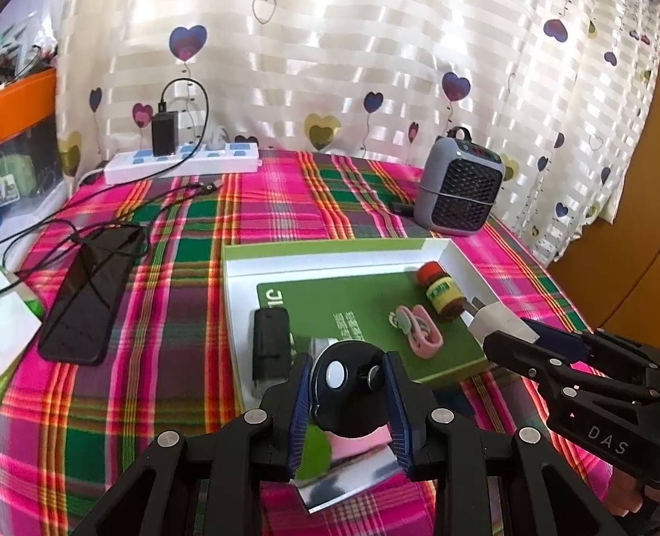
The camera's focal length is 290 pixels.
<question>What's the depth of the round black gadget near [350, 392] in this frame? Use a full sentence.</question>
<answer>From the viewpoint of this photo, the round black gadget near [350, 392] is 105mm away.</answer>
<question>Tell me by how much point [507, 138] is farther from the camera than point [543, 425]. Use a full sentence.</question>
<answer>How much farther point [507, 138] is than point [543, 425] from the camera: 387mm.</answer>
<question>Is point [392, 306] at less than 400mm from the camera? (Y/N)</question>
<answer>Y</answer>
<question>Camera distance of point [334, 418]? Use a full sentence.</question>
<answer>From the lens, point [334, 418] is about 101mm away.</answer>
